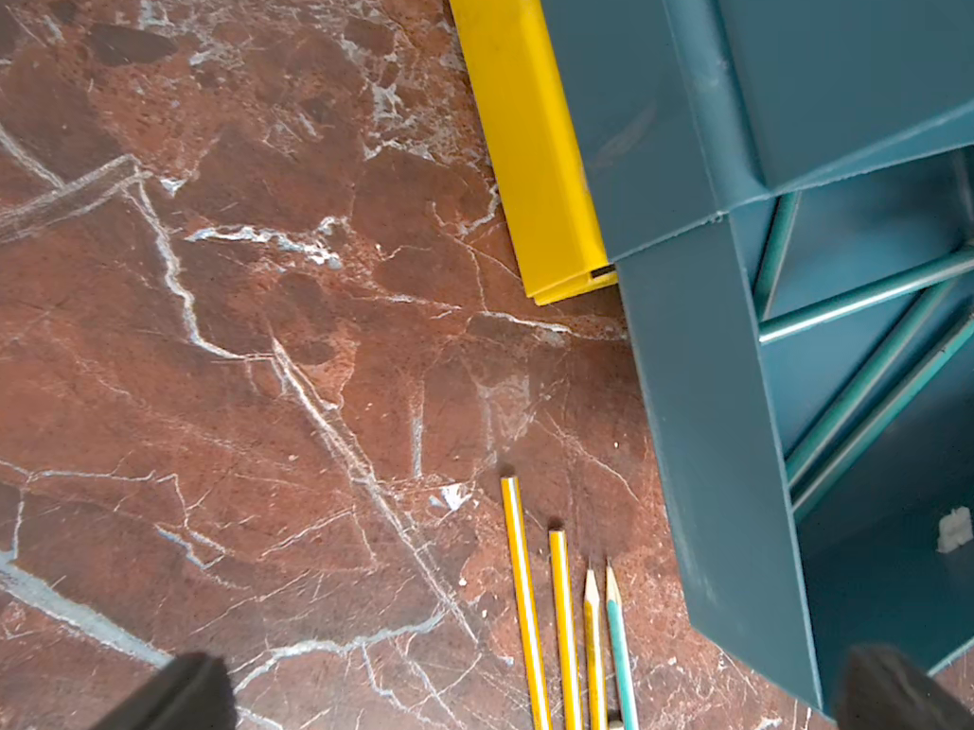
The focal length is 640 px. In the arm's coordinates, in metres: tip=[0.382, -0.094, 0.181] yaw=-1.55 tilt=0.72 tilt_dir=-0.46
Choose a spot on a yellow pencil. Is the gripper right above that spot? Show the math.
Yellow pencil: pixel (509, 481)
Where the gripper would land: (371, 527)
Offset right in the picture ≈ 0.056 m
Offset up in the picture ≈ 0.015 m
Picture right, in the arm's axes = (cos(yaw), sin(yaw)) = (cos(-1.55), sin(-1.55)) = (0.021, -1.000)
Picture up, in the arm's axes = (-sin(yaw), cos(yaw)) = (1.000, 0.021)
Move = offset right * picture right + offset up * picture up = 0.056 * (0.021, -1.000) + 0.015 * (1.000, 0.021) = (0.016, -0.056) m
New position = tip + move = (0.382, -0.094) + (0.016, -0.056) = (0.398, -0.150) m
Distance to move = sqrt(0.016^2 + (-0.056)^2) = 0.058 m
Lined up (within 0.02 m)? 0.058 >= 0.02, so no
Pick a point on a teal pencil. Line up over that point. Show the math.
Teal pencil: pixel (616, 616)
Where the gripper would land: (371, 527)
Offset right in the picture ≈ 0.107 m
Offset up in the picture ≈ -0.041 m
Picture right, in the arm's axes = (cos(yaw), sin(yaw)) = (cos(-1.55), sin(-1.55)) = (0.021, -1.000)
Picture up, in the arm's axes = (-sin(yaw), cos(yaw)) = (1.000, 0.021)
Move = offset right * picture right + offset up * picture up = 0.107 * (0.021, -1.000) + (-0.041) * (1.000, 0.021) = (-0.039, -0.108) m
New position = tip + move = (0.382, -0.094) + (-0.039, -0.108) = (0.343, -0.202) m
Distance to move = sqrt((-0.039)^2 + (-0.108)^2) = 0.115 m
Lined up before moving (within 0.02 m)? 0.115 >= 0.02, so no
